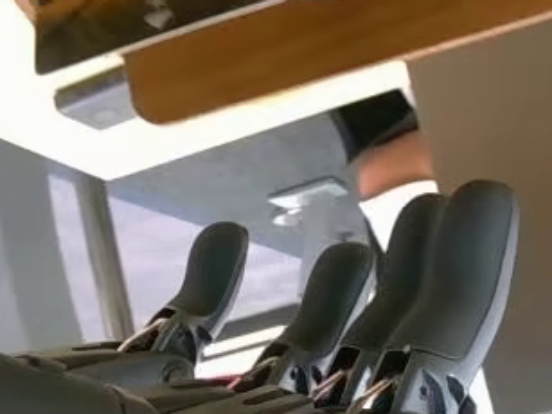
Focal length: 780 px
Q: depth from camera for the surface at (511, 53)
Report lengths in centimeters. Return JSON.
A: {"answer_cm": 35.7}
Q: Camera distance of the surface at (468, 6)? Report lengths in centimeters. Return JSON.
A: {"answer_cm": 20.1}
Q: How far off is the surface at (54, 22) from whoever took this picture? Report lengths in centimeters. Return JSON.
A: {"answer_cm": 16.9}
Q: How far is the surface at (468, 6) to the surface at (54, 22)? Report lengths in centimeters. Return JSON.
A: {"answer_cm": 10.2}
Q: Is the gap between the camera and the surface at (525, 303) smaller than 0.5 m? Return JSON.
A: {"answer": true}
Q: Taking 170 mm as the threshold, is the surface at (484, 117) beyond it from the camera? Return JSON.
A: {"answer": true}
